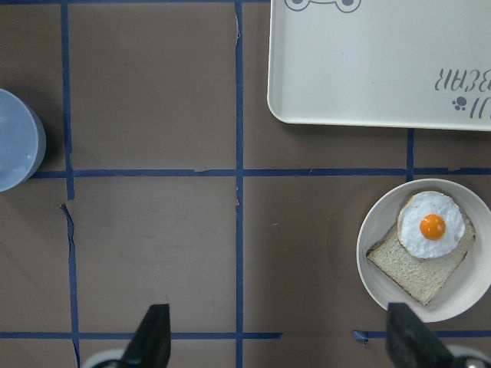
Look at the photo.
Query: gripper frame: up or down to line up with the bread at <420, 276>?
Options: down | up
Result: down
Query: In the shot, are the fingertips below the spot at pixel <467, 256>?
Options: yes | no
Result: yes
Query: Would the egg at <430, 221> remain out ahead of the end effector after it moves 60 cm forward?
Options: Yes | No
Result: No
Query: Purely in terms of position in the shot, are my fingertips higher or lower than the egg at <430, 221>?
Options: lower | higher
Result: lower
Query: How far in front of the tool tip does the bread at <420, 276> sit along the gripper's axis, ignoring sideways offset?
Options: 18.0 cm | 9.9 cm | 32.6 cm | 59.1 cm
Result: 32.6 cm
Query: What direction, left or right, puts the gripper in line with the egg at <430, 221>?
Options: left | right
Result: right
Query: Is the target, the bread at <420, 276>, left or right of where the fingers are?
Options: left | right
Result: right
